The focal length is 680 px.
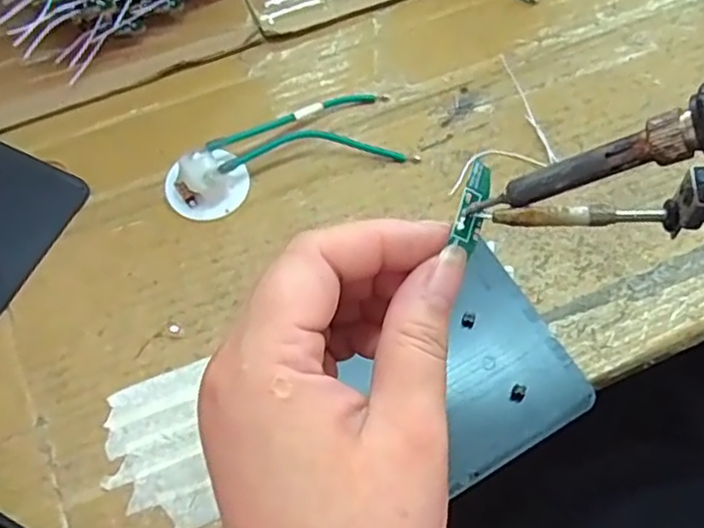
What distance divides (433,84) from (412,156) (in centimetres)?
5.3

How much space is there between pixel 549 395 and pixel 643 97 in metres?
0.190

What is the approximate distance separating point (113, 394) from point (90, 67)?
0.623 ft

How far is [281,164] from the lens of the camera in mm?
366

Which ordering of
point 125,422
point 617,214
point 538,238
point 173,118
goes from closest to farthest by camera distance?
1. point 617,214
2. point 125,422
3. point 538,238
4. point 173,118

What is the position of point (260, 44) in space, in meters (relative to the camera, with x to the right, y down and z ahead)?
(-0.052, -0.128, 0.402)

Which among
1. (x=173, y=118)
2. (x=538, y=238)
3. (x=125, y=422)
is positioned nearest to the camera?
(x=125, y=422)

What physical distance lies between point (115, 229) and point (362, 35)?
18.2 centimetres

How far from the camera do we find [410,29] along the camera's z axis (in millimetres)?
408

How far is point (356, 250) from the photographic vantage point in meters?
0.192

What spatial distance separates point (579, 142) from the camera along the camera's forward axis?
0.373 metres

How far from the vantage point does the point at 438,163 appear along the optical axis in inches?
14.39

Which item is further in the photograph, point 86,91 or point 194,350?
point 86,91

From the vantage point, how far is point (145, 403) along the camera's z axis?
30.9 centimetres

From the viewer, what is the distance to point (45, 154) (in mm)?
367

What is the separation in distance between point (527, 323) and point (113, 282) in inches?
7.96

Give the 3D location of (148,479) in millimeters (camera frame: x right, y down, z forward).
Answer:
(-88, 94, 295)

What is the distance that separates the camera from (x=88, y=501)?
290 mm

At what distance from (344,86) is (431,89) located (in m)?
0.050

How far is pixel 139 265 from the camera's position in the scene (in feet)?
1.118

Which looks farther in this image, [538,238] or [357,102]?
[357,102]

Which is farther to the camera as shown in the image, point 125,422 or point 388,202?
point 388,202

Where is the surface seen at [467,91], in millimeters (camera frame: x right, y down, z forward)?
(66, -98, 386)
